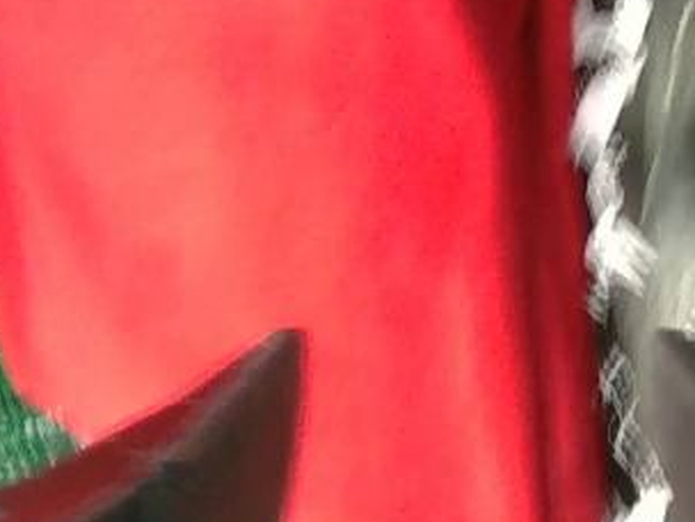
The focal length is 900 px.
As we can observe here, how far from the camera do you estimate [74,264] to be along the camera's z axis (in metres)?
0.295

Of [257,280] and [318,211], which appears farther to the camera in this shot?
[257,280]

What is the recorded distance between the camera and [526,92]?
0.157 meters

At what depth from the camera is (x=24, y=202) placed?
0.313m

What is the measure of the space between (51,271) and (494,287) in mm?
188

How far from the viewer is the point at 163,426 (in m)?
0.106

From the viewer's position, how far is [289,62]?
19.0cm

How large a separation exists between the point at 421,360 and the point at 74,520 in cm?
11.6

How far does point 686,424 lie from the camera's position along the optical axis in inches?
4.85

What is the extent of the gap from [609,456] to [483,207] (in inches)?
2.60

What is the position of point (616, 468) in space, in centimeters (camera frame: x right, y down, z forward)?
(5.8, 4.5, 18.8)

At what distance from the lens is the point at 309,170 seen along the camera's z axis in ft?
0.645

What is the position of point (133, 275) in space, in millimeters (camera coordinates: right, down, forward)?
(-60, 4, 268)

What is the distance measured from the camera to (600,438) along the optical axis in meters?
0.184

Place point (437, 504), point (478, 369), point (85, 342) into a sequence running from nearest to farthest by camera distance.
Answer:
point (478, 369), point (437, 504), point (85, 342)

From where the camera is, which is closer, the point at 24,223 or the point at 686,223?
the point at 686,223

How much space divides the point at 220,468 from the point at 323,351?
10.4 centimetres

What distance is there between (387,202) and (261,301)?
55 mm

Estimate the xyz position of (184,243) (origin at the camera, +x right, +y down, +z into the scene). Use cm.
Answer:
(-4.2, -0.5, 24.4)

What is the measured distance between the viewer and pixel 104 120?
0.848 feet

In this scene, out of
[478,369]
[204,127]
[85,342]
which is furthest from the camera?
[85,342]

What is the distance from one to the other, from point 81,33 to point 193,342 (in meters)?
0.089

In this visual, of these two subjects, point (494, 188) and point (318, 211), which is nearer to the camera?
point (494, 188)
